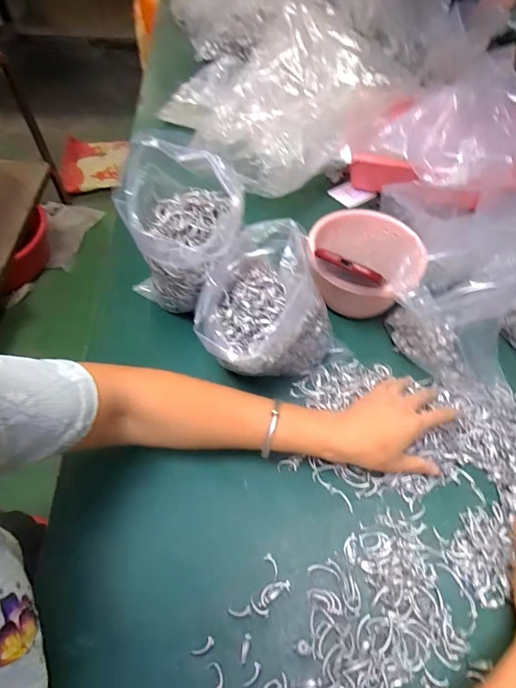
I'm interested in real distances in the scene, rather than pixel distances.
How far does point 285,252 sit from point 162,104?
0.579 meters

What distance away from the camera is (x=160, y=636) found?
345mm

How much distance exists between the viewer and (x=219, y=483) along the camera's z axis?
0.422 m

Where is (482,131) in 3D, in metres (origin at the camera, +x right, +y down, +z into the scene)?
(0.319, -0.300, 0.583)

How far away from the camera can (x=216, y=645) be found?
0.340 metres

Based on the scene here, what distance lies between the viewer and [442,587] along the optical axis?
371mm

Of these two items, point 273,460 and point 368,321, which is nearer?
point 273,460

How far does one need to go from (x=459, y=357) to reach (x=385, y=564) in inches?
10.69

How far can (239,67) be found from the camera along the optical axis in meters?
0.779

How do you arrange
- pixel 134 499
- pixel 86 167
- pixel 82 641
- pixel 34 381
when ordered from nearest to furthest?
pixel 34 381
pixel 82 641
pixel 134 499
pixel 86 167

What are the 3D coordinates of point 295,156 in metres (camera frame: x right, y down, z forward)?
(0.057, -0.281, 0.625)

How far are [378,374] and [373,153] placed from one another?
36.8cm

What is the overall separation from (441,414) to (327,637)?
0.772ft

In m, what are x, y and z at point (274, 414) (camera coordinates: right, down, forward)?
(0.016, 0.067, 0.384)

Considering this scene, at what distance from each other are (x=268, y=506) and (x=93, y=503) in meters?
0.173

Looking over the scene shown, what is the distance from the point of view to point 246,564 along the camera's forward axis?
378mm

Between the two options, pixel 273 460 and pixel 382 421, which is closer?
pixel 382 421

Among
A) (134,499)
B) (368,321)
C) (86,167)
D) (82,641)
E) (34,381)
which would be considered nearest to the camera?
(34,381)

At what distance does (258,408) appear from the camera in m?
0.385

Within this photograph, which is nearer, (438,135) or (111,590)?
(111,590)

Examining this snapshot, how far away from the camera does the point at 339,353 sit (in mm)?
518

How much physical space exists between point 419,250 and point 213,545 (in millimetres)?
393

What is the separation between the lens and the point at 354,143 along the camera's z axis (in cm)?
67.5
